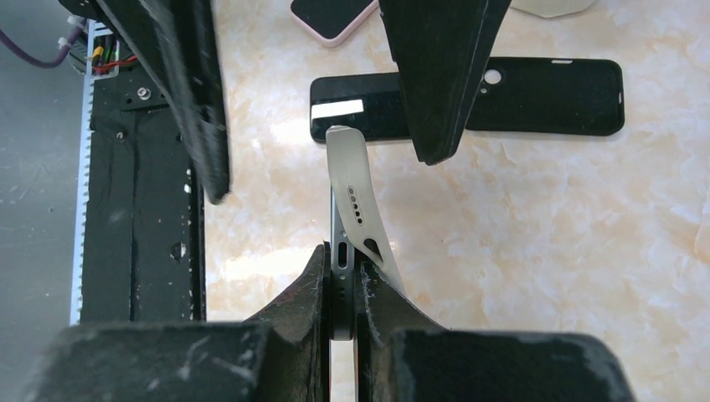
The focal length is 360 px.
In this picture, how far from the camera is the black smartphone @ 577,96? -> 35.0 centimetres
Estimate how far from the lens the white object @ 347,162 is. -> 11.0 centimetres
